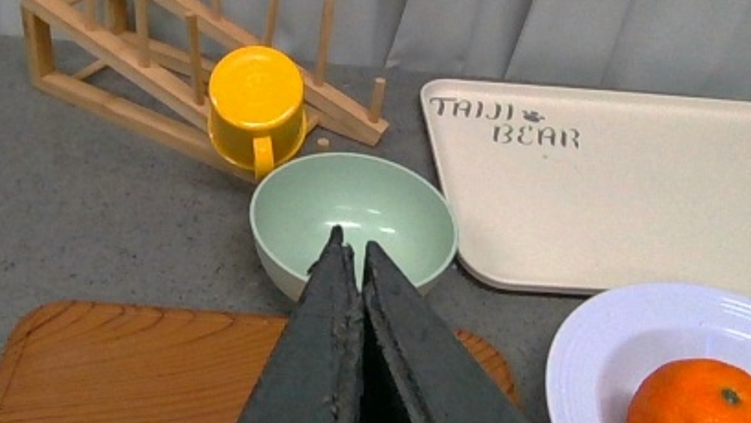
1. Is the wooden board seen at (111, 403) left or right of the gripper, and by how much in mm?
About 102 millimeters left, I think.
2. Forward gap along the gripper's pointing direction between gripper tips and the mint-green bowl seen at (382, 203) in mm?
358 millimeters from the fingertips.
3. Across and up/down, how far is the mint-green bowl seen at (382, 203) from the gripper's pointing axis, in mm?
Go 69 millimeters right and 246 millimeters down.
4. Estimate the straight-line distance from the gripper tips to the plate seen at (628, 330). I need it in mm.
roughly 423 millimeters
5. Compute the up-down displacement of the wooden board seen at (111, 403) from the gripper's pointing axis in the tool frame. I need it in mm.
Nudge it 269 millimeters down.
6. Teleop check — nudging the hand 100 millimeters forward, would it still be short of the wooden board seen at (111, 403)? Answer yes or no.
yes
